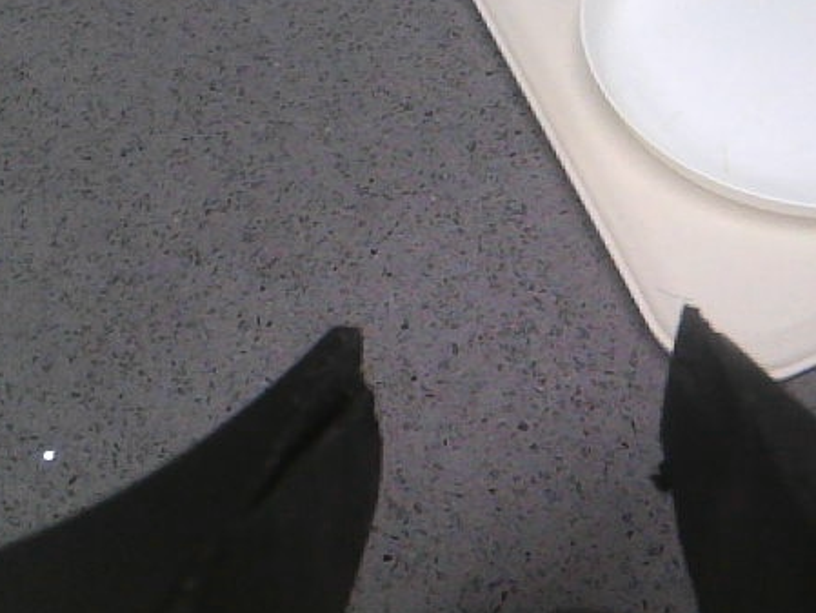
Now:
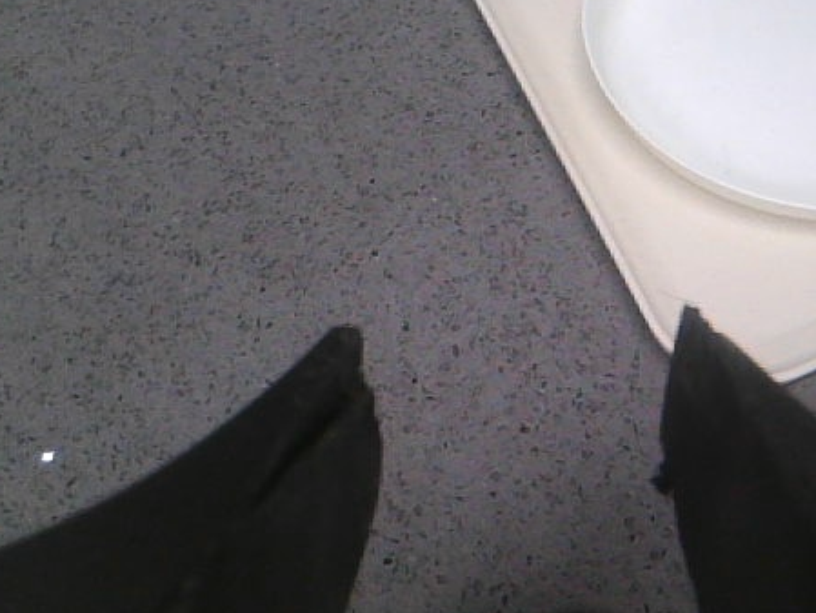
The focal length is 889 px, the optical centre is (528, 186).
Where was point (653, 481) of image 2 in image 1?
[651, 478]
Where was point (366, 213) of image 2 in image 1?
[365, 212]
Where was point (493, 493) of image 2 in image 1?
[492, 490]
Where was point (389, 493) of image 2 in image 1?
[389, 491]
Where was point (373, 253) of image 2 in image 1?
[372, 252]
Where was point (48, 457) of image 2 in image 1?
[49, 455]
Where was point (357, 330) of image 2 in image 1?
[356, 329]
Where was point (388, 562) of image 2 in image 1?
[387, 559]
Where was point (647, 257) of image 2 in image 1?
[646, 255]
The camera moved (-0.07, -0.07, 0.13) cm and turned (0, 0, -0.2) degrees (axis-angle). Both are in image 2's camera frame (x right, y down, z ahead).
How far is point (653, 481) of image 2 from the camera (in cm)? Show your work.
Match in image 1: (651, 478)
Lens distortion: small
Without the rotation = (651, 478) rotated by (0, 0, 0.2) degrees = (650, 478)
Shift in x = 650 - 653 = -3 px, too small to triangulate
Depth ~ 27.0 cm
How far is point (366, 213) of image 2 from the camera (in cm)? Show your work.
Match in image 1: (365, 212)
Lens distortion: small
Without the rotation = (365, 212) rotated by (0, 0, 0.2) degrees = (365, 211)
Shift in y = 211 - 213 = -2 px, too small to triangulate
Depth ~ 33.2 cm
